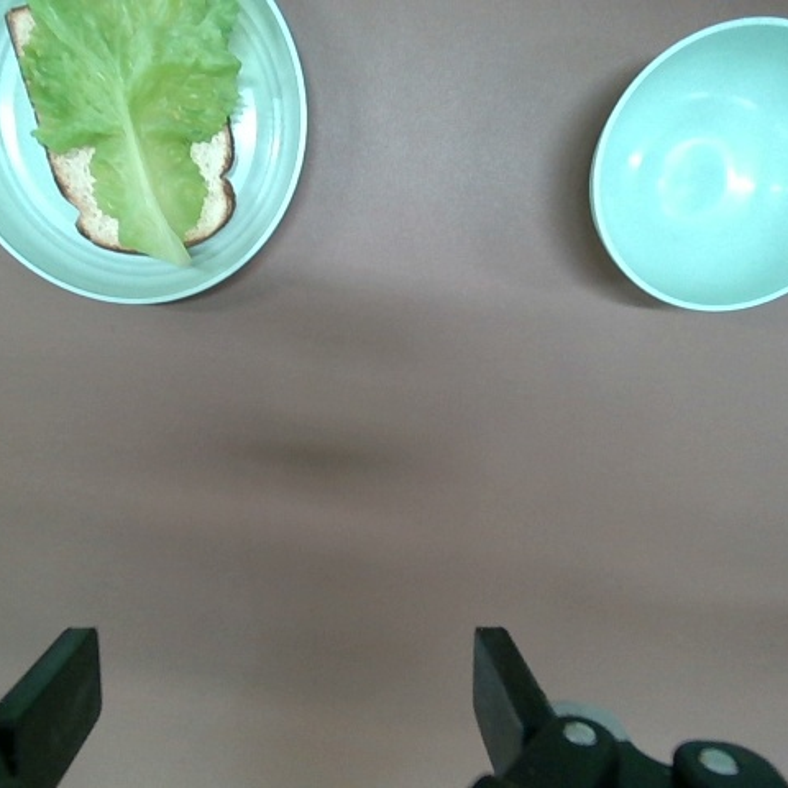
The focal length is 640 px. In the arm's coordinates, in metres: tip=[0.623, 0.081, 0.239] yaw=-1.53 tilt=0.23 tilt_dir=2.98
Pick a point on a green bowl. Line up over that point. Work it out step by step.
Green bowl: at (719, 179)
Going straight down, the gripper lands at: (329, 378)
Error right in the image ≈ 0.218 m
Error up in the image ≈ 0.115 m
Image right, in the arm's axes = (cos(yaw), sin(yaw)) = (cos(-1.53), sin(-1.53)) = (0.041, -0.999)
Image up, in the arm's axes = (-sin(yaw), cos(yaw)) = (0.999, 0.041)
Move = error right × image right + error up × image up = 0.218 × (0.041, -0.999) + 0.115 × (0.999, 0.041) = (0.124, -0.213) m
New position = tip + move = (0.623, 0.081) + (0.124, -0.213) = (0.747, -0.132) m
Length of the move = √(0.124² + (-0.213)²) = 0.246 m
Lined up before moving (within 0.02 m)? 0.246 ≥ 0.02, so no
